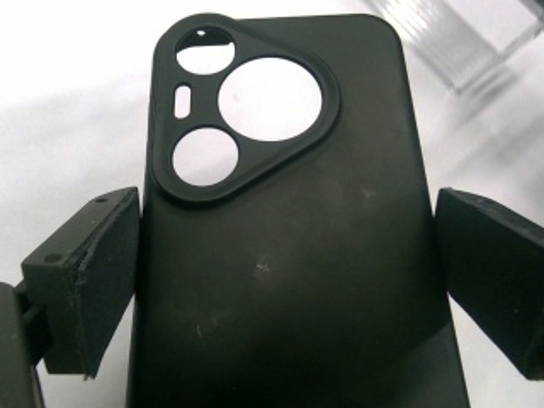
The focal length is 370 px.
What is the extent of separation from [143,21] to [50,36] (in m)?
0.054

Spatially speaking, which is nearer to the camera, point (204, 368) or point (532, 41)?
point (204, 368)

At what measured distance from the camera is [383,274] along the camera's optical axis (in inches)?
3.53

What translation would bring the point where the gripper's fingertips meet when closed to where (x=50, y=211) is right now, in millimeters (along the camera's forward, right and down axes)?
(41, -99, -4)

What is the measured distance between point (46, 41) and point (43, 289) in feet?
0.599

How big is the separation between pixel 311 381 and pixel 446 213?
0.051 metres

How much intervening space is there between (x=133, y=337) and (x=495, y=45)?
398mm

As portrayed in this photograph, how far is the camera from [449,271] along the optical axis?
92mm

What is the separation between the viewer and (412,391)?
8.3cm

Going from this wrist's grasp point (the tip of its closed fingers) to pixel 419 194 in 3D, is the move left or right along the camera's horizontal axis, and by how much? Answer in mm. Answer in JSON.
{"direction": "right", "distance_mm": 35}

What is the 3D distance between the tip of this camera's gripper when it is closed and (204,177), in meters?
0.087

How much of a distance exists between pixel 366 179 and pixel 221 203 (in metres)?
0.037

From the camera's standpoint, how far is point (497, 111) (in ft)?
1.015

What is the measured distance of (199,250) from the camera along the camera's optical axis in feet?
0.294

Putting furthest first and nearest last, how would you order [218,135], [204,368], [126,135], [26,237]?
[218,135]
[126,135]
[26,237]
[204,368]

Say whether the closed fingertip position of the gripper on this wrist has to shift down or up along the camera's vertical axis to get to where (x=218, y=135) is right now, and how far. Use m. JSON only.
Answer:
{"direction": "up", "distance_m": 0.046}

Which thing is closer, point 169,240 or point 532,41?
point 169,240

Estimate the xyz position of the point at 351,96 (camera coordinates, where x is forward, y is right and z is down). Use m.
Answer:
(0.102, 0.021, -0.029)

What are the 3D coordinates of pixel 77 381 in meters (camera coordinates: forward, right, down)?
(0.133, -0.073, 0.067)

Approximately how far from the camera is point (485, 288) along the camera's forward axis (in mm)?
81

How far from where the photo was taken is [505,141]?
29.6 cm

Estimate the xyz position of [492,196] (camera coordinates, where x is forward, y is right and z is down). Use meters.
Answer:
(0.264, 0.152, -0.005)

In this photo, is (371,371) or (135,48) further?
(135,48)

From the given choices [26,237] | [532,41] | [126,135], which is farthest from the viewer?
[532,41]

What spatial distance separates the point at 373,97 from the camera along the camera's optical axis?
102 millimetres

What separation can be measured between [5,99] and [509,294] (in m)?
0.208

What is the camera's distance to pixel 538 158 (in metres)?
0.302
